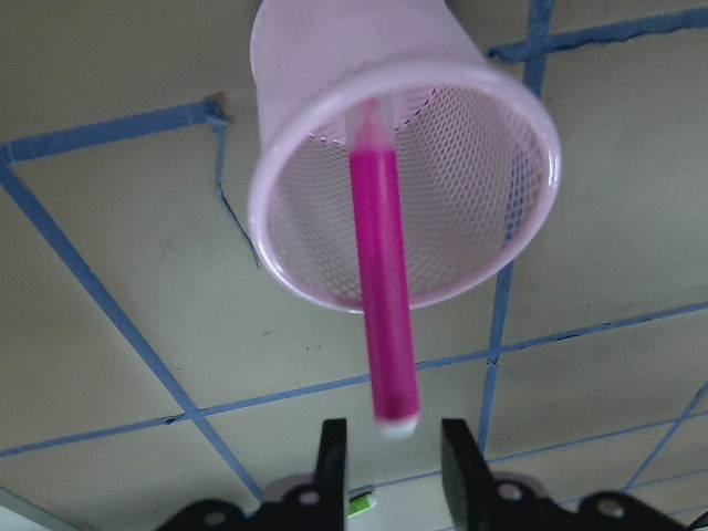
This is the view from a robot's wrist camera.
(1) 9 cm: is the cup at (332, 79) farther than that from the camera? Answer in JSON.
Solution: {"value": true}
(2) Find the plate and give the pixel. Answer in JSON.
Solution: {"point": null}
